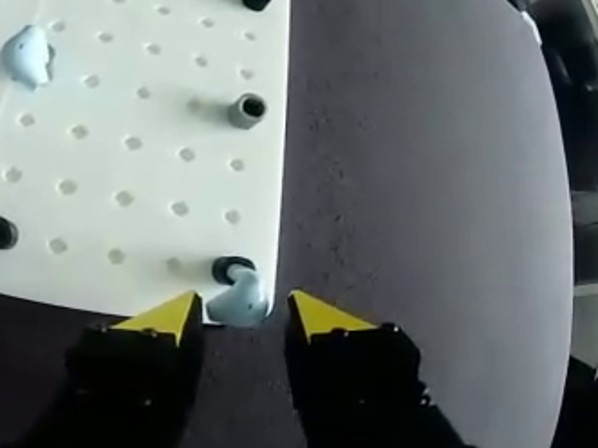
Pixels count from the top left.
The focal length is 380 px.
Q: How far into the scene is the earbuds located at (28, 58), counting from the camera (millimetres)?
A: Looking through the camera, the earbuds located at (28, 58) is about 76 millimetres away.
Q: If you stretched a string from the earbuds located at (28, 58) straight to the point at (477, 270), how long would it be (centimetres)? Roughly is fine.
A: Measured in 3D, the distance from the earbuds located at (28, 58) to the point at (477, 270) is 26 centimetres.
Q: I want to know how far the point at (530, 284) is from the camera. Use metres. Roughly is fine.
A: The distance from the camera to the point at (530, 284) is 0.27 metres.
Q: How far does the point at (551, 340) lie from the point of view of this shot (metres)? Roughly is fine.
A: The point at (551, 340) has a depth from the camera of 0.30 metres.
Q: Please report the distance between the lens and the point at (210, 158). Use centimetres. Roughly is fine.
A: From the lens, the point at (210, 158) is about 14 centimetres away.
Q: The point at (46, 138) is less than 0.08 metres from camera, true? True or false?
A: False.
